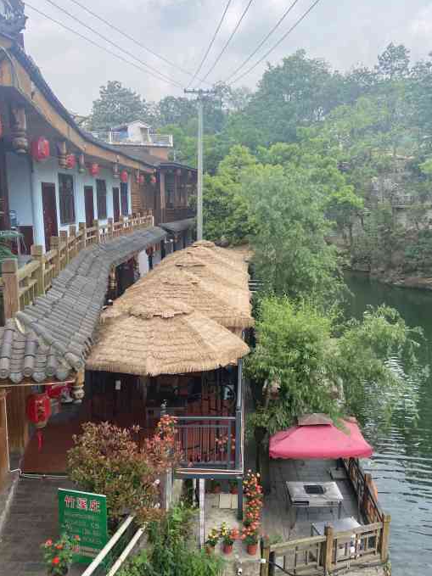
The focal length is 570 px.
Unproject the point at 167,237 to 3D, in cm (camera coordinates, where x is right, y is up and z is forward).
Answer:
(-289, 305, 3446)

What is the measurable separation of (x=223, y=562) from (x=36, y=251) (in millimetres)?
5485

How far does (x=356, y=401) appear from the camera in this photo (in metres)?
14.1

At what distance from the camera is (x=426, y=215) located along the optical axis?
159 feet

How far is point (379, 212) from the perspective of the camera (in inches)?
1939

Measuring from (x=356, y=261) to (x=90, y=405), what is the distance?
44797 mm

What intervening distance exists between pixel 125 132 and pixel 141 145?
19.0 ft

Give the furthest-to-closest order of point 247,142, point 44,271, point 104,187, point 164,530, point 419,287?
point 247,142
point 419,287
point 104,187
point 44,271
point 164,530

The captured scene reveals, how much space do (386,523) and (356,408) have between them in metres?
5.15

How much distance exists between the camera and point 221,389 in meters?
13.0

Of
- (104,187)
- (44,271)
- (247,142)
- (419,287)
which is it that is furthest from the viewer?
(247,142)

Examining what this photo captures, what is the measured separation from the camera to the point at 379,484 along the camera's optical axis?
15.4 metres

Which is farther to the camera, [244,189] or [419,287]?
[419,287]

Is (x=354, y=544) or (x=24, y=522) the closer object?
(x=24, y=522)

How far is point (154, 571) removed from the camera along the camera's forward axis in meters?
7.17

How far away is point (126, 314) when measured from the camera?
36.6 feet

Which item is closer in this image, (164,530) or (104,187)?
(164,530)

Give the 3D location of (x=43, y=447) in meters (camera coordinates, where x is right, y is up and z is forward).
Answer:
(-3.27, -3.03, 10.85)

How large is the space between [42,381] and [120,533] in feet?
7.21

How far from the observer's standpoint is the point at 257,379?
41.1 ft

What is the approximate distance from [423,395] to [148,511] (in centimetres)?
1747

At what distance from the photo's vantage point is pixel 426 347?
93.8ft

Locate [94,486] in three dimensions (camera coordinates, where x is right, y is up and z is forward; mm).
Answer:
(-1540, -2525, 7220)
